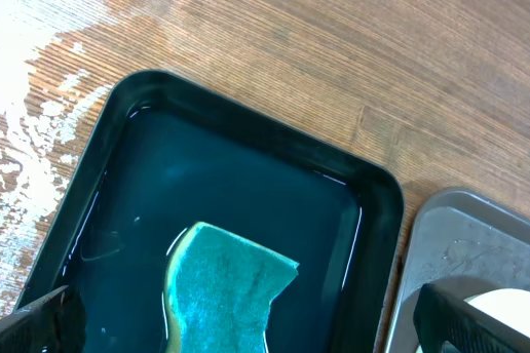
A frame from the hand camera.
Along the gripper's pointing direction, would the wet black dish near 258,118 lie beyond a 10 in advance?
no
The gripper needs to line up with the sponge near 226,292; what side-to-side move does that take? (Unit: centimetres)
left 1.2
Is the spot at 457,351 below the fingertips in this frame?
yes
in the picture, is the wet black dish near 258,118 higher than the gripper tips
yes
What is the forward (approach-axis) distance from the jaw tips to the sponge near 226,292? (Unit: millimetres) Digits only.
67
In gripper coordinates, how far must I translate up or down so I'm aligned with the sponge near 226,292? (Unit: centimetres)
down 6.1
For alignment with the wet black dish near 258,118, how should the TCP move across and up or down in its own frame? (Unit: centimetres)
right 0.6, up 2.2
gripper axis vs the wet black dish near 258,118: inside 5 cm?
yes
